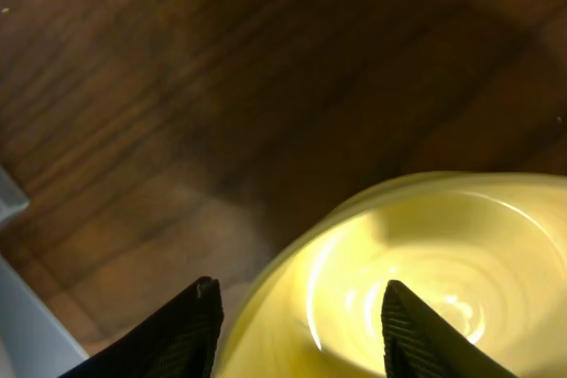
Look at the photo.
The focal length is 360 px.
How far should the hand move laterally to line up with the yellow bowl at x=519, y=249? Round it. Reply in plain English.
The horizontal offset in the image from the tool tip to the yellow bowl at x=519, y=249 is 7 cm to the right.
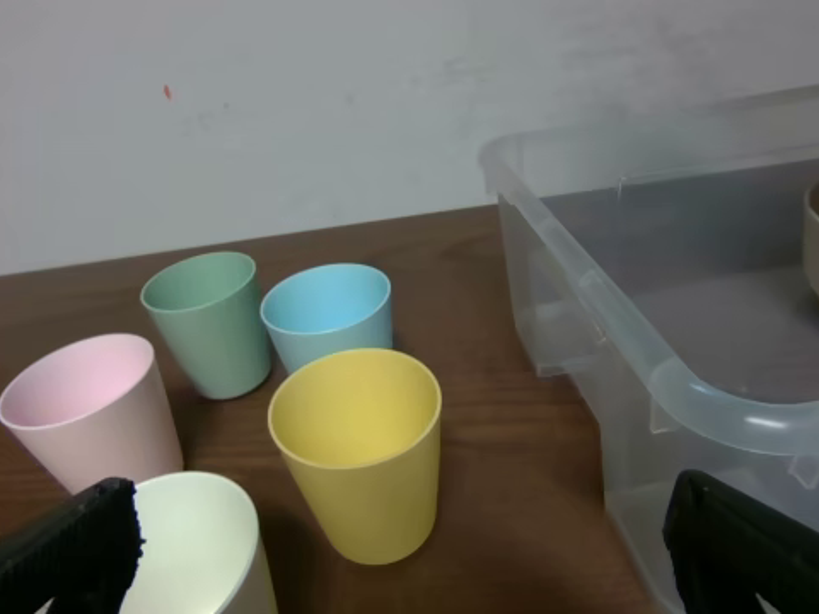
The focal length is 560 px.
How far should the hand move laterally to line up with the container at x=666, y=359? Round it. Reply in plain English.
The horizontal offset in the image from the tool tip to the container at x=666, y=359 is 8 cm to the right.
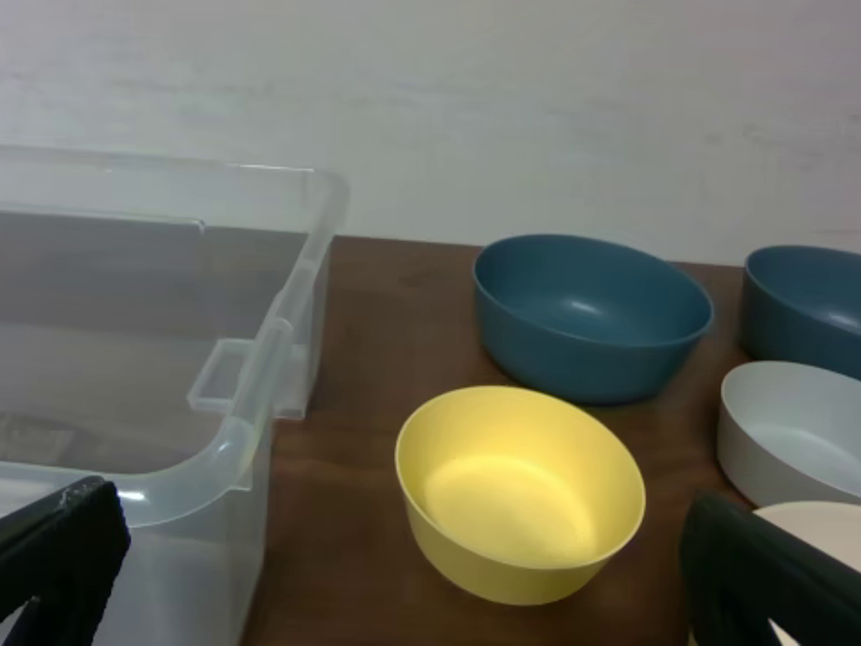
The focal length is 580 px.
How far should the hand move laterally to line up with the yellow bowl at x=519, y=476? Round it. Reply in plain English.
The horizontal offset in the image from the tool tip to the yellow bowl at x=519, y=476 is 7 cm to the right.
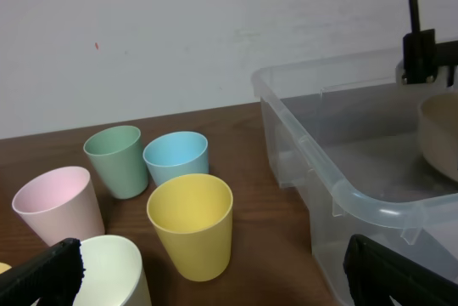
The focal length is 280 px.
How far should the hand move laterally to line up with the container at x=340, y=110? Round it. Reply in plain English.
The horizontal offset in the image from the tool tip to the container at x=340, y=110 is 19 cm to the right.
